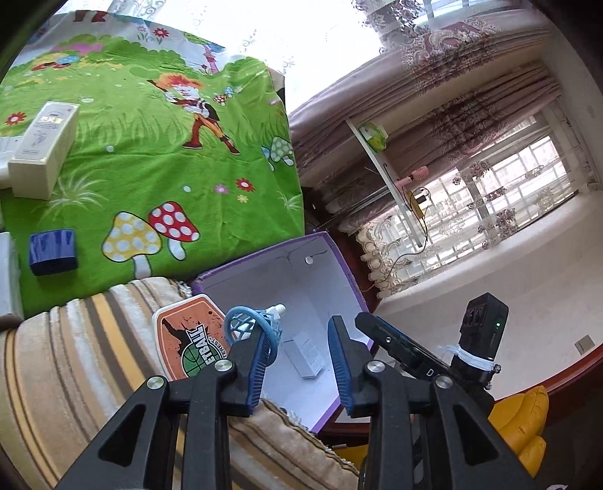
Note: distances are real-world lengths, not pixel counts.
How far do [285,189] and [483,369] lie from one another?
409mm

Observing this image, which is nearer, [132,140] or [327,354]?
[132,140]

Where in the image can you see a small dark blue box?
(53,253)

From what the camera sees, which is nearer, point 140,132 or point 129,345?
point 129,345

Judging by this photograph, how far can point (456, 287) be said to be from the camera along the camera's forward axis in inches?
46.17

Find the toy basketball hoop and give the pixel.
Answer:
(189, 339)

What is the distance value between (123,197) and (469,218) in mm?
1847

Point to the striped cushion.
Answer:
(87, 351)

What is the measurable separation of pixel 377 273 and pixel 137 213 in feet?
5.74

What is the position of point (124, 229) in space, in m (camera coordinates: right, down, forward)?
(-0.171, -0.031, 0.181)

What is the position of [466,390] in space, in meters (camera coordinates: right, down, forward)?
(0.136, 0.104, 0.128)

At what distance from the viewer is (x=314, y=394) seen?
34.5 centimetres

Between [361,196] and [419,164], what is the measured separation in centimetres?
47.4

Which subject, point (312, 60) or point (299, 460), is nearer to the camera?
point (299, 460)

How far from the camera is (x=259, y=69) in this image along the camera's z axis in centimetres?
39.3

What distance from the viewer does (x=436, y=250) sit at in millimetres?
1533

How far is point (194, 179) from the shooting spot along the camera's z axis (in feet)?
0.90

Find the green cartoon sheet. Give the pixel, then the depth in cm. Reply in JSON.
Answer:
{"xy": [170, 162], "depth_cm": 24.9}

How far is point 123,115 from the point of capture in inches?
8.20

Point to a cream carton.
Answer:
(45, 147)

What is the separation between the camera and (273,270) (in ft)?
1.53

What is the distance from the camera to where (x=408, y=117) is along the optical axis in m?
1.12
